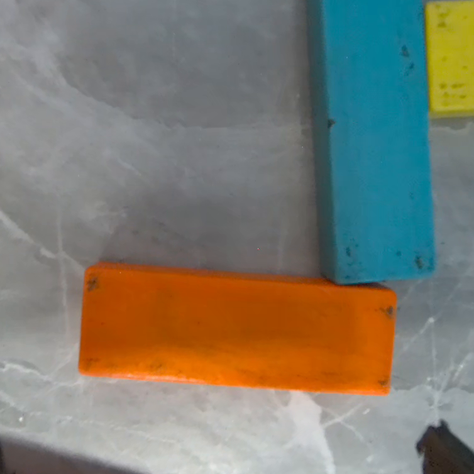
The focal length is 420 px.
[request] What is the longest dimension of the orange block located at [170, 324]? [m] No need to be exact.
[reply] 0.09m
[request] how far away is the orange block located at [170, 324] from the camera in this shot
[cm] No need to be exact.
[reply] 12cm
